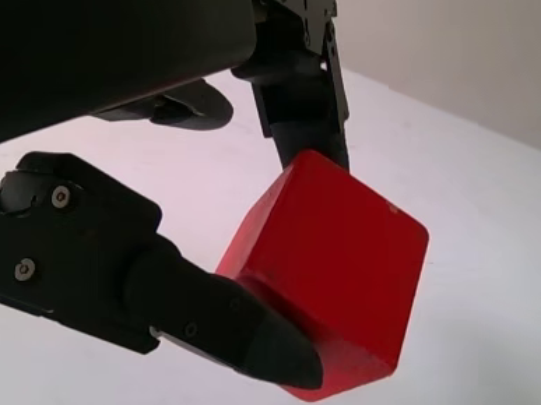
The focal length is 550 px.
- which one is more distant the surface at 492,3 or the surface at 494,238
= surface at 492,3
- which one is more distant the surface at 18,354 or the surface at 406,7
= surface at 406,7
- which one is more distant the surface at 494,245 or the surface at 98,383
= surface at 494,245
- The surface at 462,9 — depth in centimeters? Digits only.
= 47.9
